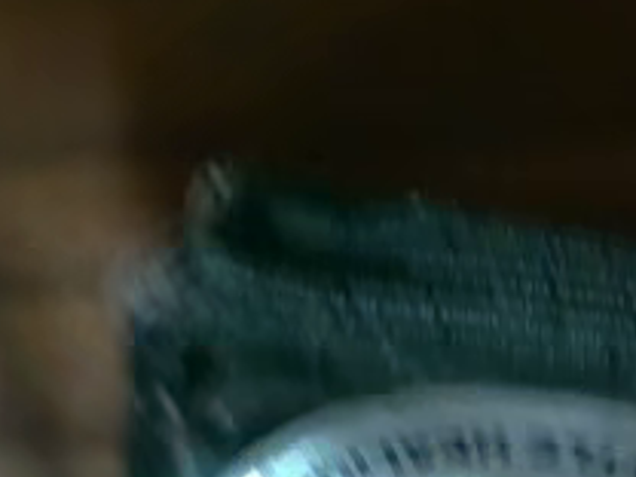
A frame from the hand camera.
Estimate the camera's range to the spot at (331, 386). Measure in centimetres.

7.5 centimetres.

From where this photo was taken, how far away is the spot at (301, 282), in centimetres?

7.7 centimetres.

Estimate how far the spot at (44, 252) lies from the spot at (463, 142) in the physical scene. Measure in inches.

1.6 inches.

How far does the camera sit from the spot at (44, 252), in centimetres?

9.7 centimetres.

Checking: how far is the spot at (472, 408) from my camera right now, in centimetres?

7.3 centimetres.

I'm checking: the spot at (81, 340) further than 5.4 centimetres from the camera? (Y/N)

Y.

